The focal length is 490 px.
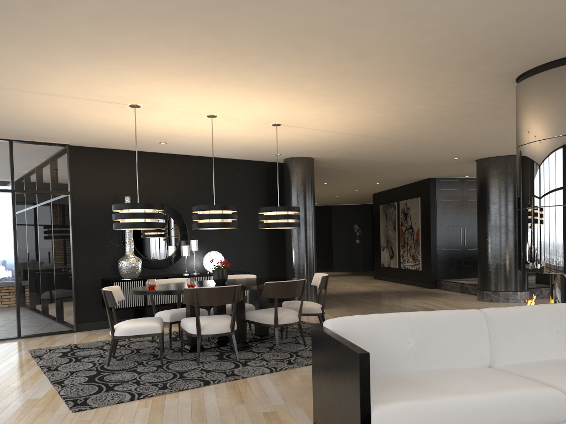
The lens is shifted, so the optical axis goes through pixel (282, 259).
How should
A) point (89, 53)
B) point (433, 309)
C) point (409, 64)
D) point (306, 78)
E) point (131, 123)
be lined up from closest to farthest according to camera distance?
point (89, 53) < point (409, 64) < point (306, 78) < point (131, 123) < point (433, 309)

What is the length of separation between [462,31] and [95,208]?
5.64m

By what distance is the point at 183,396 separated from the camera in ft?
13.0

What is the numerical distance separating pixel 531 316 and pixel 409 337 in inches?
31.0

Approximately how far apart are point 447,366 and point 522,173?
8.60 feet

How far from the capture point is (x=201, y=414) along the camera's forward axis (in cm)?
353

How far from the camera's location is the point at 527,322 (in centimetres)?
288

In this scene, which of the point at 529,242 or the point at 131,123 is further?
the point at 131,123

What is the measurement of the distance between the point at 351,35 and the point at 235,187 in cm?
520

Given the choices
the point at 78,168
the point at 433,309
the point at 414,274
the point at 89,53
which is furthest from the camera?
the point at 414,274

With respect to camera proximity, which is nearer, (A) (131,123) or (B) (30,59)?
(B) (30,59)

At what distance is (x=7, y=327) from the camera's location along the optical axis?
6.67m

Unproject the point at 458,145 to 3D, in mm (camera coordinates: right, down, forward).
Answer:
(2846, -1839, 7914)

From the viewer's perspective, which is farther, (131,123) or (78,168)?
(78,168)

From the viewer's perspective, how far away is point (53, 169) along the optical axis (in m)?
6.97

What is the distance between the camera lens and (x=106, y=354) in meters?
5.55

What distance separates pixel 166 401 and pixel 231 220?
8.67 ft

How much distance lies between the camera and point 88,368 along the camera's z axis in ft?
16.1

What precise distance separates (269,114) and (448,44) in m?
2.38

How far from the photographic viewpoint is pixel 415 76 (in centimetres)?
452

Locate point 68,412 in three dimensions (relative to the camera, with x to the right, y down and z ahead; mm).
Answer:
(-1605, 1151, 3657)

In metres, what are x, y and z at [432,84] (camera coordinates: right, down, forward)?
(1.46, -1.70, 4.76)

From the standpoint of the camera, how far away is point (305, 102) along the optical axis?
17.3 ft
